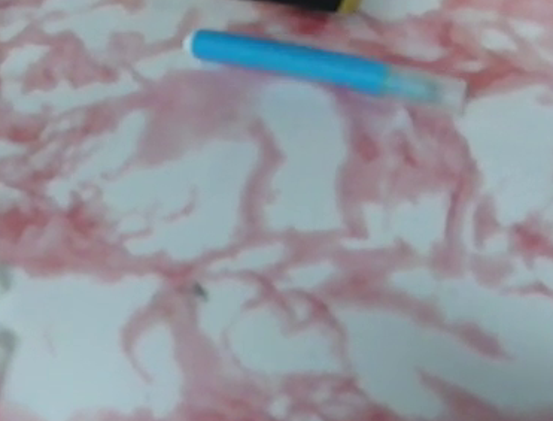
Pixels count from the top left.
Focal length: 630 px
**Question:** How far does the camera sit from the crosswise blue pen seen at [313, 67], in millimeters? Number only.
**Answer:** 264

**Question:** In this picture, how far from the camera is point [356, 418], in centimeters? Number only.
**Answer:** 19.6

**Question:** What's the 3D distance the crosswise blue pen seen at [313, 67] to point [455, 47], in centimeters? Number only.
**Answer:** 6.8

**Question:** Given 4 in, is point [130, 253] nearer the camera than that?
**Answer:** no

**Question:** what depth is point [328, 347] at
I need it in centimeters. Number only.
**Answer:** 21.1

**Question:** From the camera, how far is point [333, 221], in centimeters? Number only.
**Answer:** 23.6

